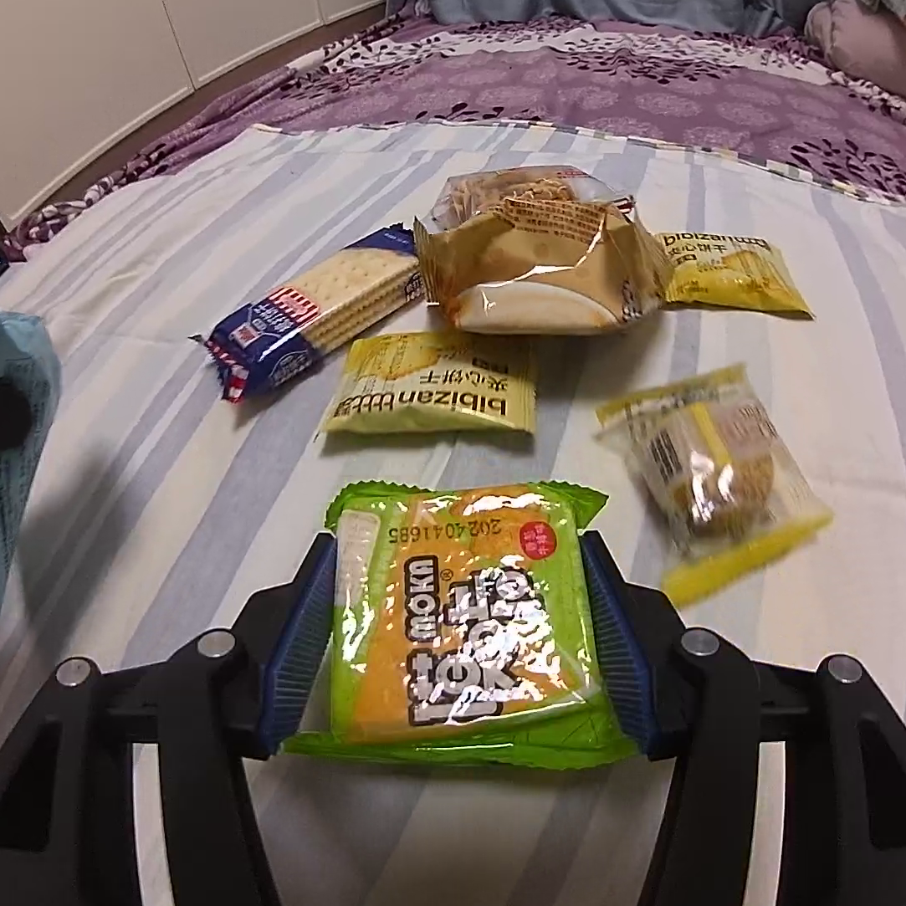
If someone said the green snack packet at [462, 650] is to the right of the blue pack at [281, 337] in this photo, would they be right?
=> Yes
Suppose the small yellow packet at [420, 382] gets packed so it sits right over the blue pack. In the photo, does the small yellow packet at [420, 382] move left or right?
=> Left
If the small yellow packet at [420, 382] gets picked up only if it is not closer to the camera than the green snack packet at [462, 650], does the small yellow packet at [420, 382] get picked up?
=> Yes
